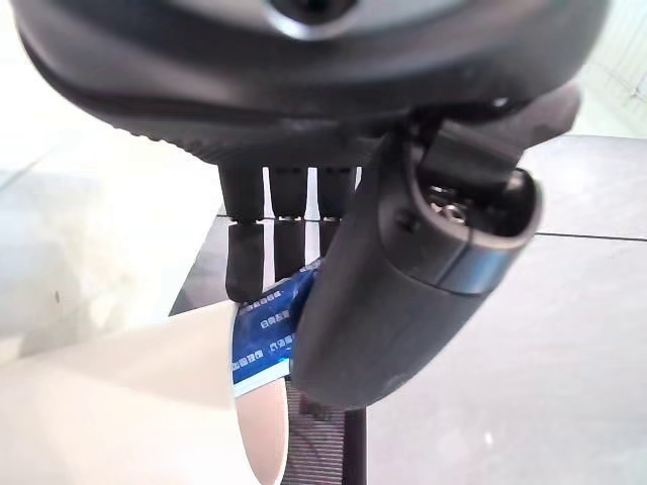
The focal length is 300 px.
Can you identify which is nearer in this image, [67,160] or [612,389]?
[67,160]

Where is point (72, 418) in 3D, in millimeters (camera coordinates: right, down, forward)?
(-86, 57, 105)

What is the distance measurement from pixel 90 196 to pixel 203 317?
0.475ft

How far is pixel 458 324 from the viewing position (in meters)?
0.060

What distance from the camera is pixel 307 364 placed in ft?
0.282

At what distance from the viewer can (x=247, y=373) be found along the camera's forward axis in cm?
11.8

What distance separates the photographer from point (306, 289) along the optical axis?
125 millimetres

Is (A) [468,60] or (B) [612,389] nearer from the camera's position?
(A) [468,60]

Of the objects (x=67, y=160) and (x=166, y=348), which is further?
(x=67, y=160)

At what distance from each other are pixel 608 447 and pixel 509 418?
8.29 inches

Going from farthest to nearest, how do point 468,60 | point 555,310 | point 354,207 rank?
point 555,310 → point 354,207 → point 468,60

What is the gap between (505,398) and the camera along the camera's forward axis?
626mm

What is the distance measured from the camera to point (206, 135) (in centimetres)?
5.7

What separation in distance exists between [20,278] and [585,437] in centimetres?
91.2

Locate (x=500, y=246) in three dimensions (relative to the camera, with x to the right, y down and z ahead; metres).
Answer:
(0.028, -0.001, 0.048)

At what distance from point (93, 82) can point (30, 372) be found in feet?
0.436

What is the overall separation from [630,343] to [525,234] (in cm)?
83.9

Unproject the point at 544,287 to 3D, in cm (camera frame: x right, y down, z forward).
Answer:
(44.1, 6.9, 61.4)

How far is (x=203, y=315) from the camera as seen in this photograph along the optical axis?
130 millimetres

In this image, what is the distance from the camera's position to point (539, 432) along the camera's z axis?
0.632 metres

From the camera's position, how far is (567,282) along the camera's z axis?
61.3cm

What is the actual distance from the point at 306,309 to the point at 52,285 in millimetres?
175

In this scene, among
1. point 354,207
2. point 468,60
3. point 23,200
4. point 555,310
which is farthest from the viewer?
point 555,310
